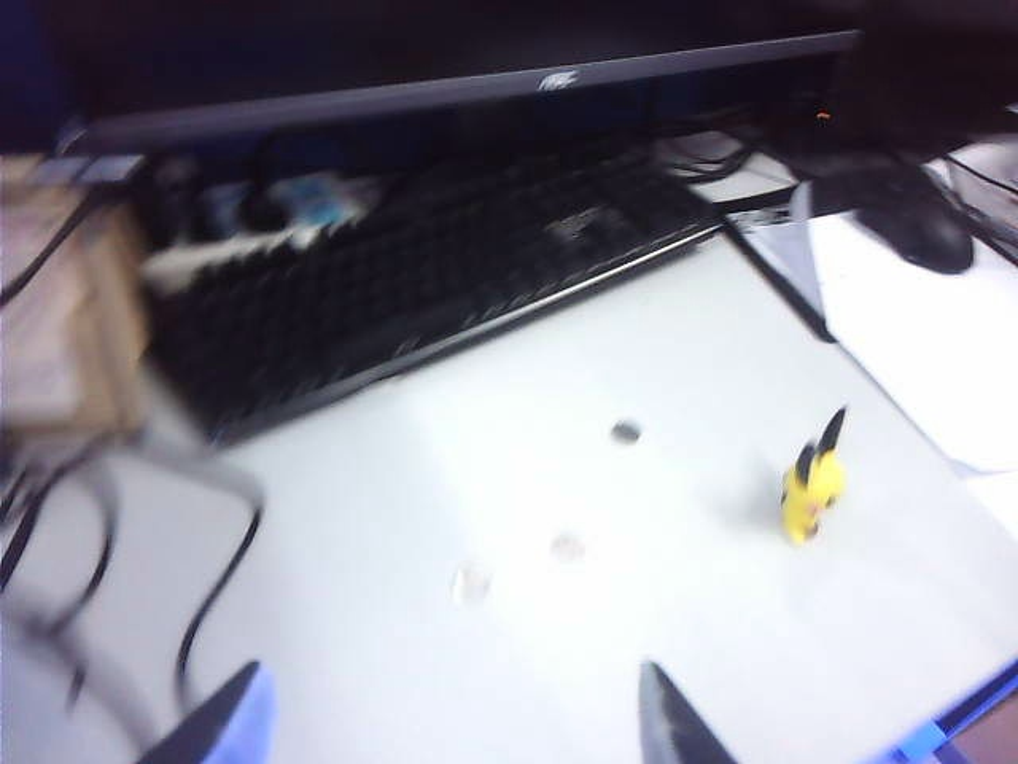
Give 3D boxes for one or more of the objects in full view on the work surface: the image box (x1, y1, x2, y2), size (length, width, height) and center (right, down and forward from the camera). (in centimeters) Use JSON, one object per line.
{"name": "yellow pikachu figurine", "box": [781, 407, 846, 544], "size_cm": [4.2, 2.5, 5.1], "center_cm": [16.5, 5.9, 40.6]}

